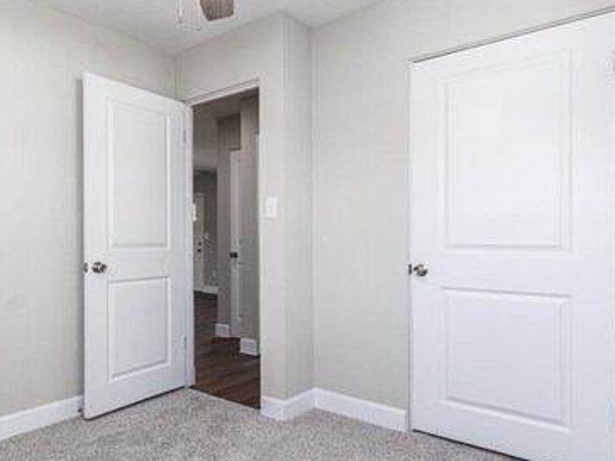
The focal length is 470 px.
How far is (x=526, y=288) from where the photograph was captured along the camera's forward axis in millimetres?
2340

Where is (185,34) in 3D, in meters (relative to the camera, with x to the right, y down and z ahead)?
(-0.83, -1.32, 3.19)

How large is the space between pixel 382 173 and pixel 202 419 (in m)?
1.80

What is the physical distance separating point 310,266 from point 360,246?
377mm

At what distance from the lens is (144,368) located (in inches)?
120

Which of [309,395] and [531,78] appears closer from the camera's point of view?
[531,78]

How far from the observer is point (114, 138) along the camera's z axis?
2906 mm

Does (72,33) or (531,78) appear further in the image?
(72,33)

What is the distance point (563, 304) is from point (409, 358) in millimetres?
839

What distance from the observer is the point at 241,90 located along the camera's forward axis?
10.4 feet

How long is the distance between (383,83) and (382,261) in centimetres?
103

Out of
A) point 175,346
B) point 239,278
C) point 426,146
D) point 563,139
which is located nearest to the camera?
point 563,139

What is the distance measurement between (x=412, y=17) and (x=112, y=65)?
1916mm

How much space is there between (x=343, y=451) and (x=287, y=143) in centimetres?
176

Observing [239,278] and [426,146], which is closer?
[426,146]

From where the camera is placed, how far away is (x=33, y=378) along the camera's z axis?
263 centimetres

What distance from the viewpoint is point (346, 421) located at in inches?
110

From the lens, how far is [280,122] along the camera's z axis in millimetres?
2894

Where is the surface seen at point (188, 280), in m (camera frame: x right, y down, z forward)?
(-0.88, 0.37, 3.43)

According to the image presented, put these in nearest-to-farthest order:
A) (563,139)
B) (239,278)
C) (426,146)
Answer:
1. (563,139)
2. (426,146)
3. (239,278)

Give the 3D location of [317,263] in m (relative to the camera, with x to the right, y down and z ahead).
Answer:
(0.06, 0.22, 3.06)

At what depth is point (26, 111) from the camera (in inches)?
104

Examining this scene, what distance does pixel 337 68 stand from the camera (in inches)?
118
